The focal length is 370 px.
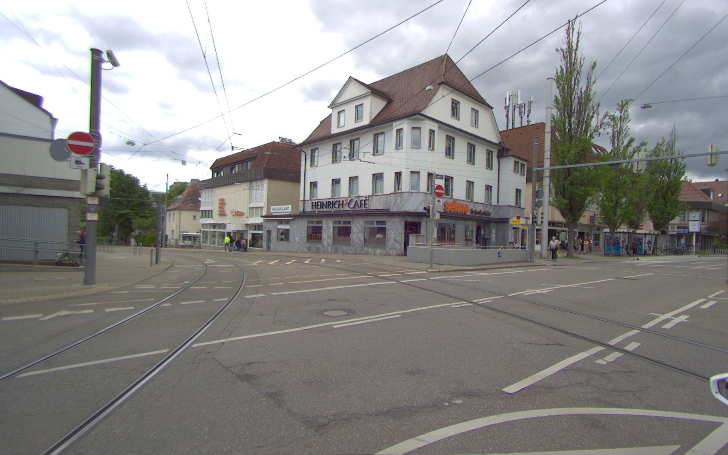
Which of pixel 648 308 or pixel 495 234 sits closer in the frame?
pixel 648 308

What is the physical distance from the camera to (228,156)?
52051 millimetres

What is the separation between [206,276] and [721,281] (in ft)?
55.5

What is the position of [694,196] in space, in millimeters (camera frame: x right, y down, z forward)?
(54975, -5410, 62653)

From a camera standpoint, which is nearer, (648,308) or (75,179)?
(648,308)

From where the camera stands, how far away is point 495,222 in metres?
33.5

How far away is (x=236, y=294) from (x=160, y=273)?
5.72 metres

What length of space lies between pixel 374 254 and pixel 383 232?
3.81m

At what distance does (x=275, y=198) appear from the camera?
42558 mm

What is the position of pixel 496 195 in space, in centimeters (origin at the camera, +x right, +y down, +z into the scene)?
(1178, -299, 3378)

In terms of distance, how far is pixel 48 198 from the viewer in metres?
16.4

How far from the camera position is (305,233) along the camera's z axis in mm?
34945

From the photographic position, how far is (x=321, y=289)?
9.27 metres

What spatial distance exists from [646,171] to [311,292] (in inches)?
1885

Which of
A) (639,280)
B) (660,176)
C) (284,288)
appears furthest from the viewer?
(660,176)

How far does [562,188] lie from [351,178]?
16.9 metres

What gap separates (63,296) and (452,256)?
15499 millimetres

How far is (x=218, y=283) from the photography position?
10.4 m

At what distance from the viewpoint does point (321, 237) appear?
33.0 m

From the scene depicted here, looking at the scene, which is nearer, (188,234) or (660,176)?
(660,176)

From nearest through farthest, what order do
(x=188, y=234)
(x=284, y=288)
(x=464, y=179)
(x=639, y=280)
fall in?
(x=284, y=288), (x=639, y=280), (x=464, y=179), (x=188, y=234)

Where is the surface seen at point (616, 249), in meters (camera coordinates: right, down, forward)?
(24.21, 1.80, 36.13)

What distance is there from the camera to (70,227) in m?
16.9
